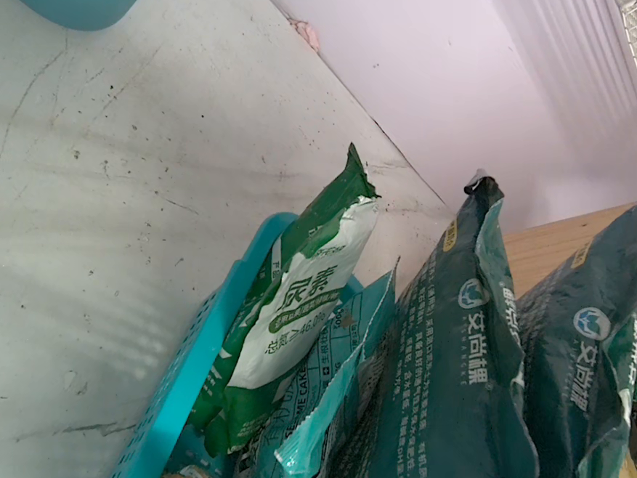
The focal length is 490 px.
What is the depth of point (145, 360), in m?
0.35
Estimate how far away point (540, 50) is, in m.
0.54
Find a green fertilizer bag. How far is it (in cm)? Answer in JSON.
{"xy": [338, 220], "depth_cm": 24.5}
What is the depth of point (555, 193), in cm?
72.6
